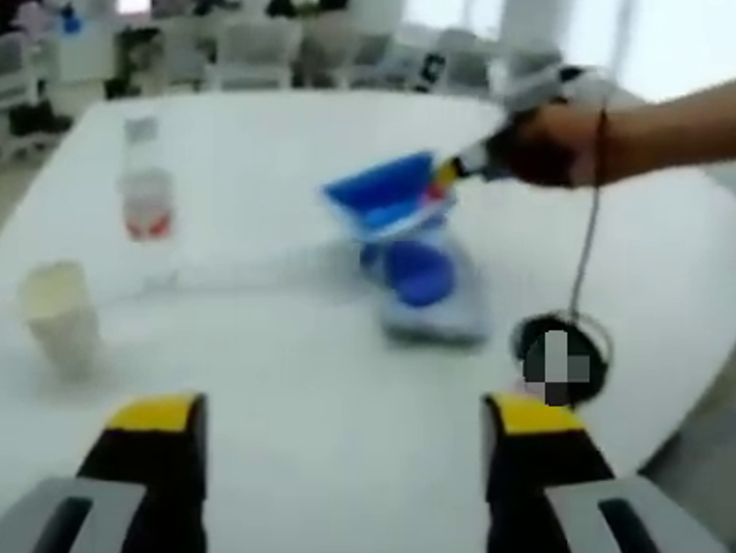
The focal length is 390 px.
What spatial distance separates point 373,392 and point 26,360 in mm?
313

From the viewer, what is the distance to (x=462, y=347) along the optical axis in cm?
36.4

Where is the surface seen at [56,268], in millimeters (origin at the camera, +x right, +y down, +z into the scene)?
(-251, 0, 247)

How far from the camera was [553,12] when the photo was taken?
224.0 centimetres

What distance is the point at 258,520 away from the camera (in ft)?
0.70

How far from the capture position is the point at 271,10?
81.60 inches

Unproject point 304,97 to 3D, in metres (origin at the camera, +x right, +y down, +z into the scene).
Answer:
(-0.177, -0.507, 1.032)

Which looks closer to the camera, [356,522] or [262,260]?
[356,522]

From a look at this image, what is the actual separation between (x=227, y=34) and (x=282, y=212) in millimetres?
2119

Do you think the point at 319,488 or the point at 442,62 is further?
the point at 442,62

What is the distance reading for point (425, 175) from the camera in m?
0.42

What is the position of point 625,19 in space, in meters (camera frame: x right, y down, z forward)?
(1.722, -1.582, 1.735)

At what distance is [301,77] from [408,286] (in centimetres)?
247.4

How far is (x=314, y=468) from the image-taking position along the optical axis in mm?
251

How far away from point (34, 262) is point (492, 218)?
63.7 cm

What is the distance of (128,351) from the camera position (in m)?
0.29

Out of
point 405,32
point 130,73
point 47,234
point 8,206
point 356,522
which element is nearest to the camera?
point 356,522

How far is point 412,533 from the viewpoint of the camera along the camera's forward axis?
0.22 m

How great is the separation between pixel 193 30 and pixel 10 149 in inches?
68.81

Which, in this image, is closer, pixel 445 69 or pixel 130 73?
pixel 445 69

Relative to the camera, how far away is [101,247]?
1.280ft

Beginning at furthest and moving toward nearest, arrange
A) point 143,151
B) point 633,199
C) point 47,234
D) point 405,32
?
point 405,32
point 633,199
point 47,234
point 143,151

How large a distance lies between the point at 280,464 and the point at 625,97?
9.009 feet
